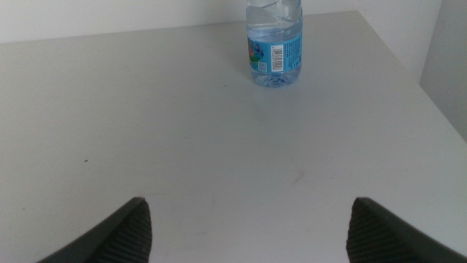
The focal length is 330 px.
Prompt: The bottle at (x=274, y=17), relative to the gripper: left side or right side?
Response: Right, no doubt.

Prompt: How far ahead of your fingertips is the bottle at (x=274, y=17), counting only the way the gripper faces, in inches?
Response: Around 11.0 in to go.

